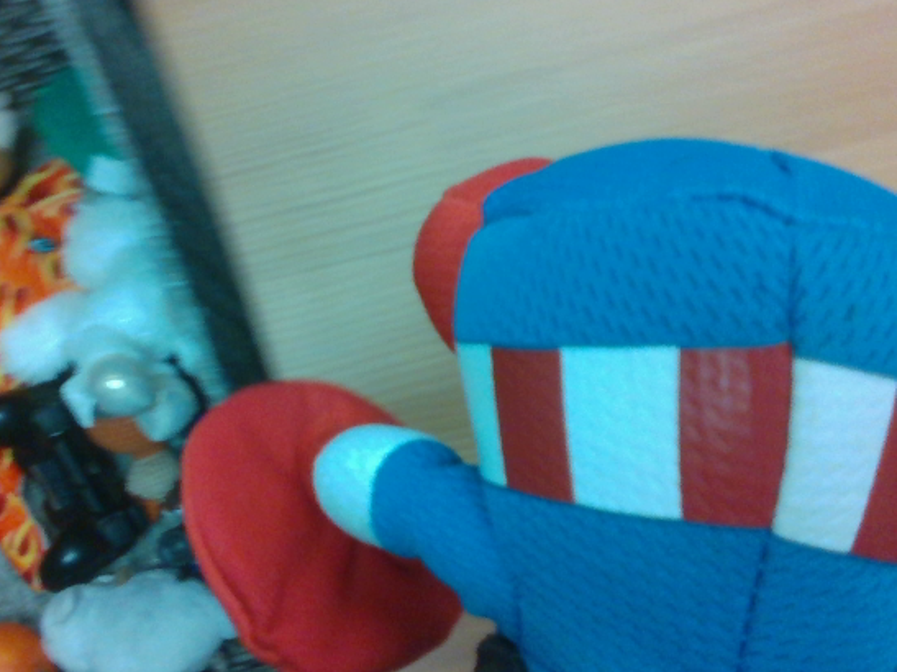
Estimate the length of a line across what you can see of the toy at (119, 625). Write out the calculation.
Real size ≈ 13.2 cm
Edge pixels: (43, 614), (222, 641)
Size in pixels = √((222 − 43)² + (641 − 614)²) = 181 px
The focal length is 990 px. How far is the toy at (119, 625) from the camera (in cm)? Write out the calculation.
Depth = focal length × real size ÷ size in pixels = 990 × 13.2 ÷ 181 = 72.2 cm
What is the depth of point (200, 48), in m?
0.320
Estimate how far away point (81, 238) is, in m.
0.728
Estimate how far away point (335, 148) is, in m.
0.314
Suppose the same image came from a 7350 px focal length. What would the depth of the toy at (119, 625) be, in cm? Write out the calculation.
Depth = focal length × real size ÷ size in pixels = 7350 × 13.2 ÷ 181 = 536.0 cm
